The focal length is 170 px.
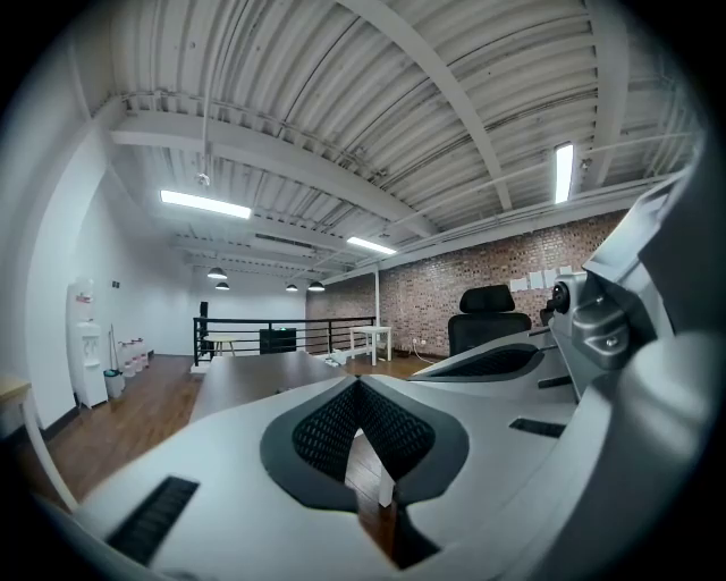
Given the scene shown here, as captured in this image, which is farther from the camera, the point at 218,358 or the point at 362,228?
the point at 362,228

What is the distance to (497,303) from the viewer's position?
873mm

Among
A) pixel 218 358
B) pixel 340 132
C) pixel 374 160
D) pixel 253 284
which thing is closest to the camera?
pixel 218 358

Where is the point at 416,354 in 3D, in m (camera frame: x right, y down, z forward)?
(1.497, 1.770, 3.973)

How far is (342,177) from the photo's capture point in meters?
2.04

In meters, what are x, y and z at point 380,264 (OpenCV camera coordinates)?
(0.722, -0.595, 5.201)

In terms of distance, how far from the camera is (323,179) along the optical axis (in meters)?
1.86

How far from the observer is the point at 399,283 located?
464.5 centimetres

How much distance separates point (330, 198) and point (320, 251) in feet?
7.36

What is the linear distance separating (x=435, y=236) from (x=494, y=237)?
1.21m

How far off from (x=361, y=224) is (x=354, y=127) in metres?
2.25

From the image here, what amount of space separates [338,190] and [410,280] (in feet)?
10.08

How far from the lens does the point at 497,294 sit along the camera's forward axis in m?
0.88

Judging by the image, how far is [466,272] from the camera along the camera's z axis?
3.27 meters

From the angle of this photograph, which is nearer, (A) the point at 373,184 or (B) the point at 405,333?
(A) the point at 373,184

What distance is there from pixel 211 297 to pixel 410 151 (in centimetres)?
736.5

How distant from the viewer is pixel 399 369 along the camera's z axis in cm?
313.7

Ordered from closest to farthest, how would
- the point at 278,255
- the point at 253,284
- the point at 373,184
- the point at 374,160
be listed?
the point at 374,160 < the point at 373,184 < the point at 278,255 < the point at 253,284

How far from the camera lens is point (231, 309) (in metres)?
5.63

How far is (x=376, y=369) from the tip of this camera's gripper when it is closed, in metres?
3.57

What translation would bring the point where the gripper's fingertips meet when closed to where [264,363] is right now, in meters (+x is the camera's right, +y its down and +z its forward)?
(-0.705, 0.550, 1.025)

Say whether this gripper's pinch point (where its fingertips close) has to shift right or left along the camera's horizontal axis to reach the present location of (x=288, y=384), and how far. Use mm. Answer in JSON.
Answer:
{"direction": "left", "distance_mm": 377}

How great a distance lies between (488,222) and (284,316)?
7.33 m

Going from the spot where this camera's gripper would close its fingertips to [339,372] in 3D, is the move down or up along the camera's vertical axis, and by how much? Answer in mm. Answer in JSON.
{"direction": "down", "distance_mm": 516}

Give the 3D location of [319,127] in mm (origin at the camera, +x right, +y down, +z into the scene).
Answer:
(-411, -1709, 1451)

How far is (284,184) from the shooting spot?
231.5 cm
